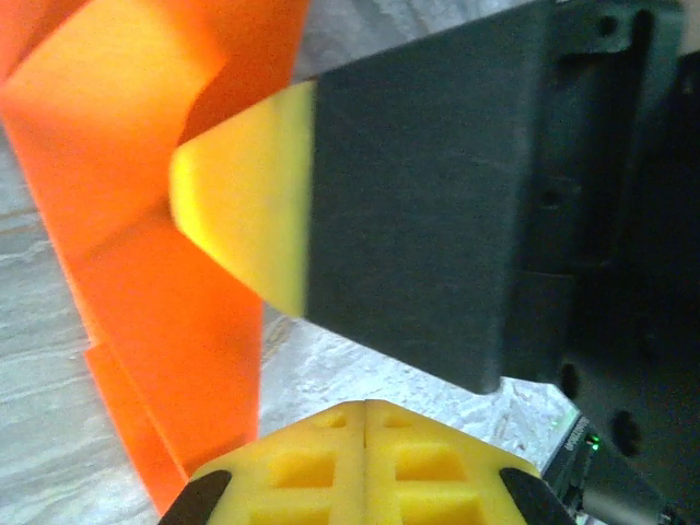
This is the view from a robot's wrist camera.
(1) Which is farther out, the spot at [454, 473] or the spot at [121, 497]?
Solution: spot at [121, 497]
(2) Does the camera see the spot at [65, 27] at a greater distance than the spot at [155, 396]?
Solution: nope
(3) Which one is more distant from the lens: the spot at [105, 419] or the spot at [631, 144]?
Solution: spot at [105, 419]
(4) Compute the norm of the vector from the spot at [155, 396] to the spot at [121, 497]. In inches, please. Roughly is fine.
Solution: 1
